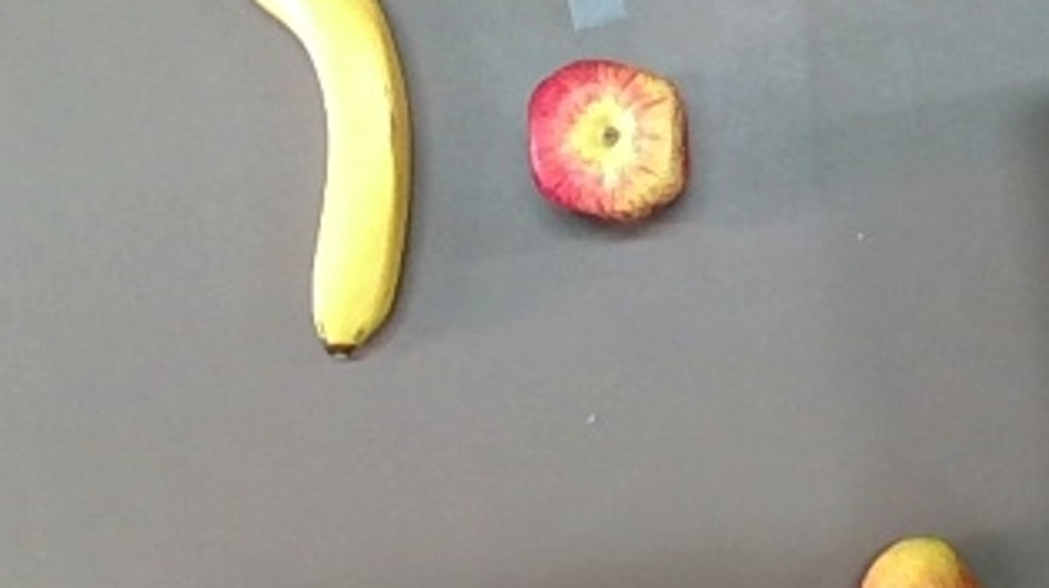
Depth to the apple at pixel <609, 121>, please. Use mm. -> 517 millimetres
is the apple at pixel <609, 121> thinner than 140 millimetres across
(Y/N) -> Y
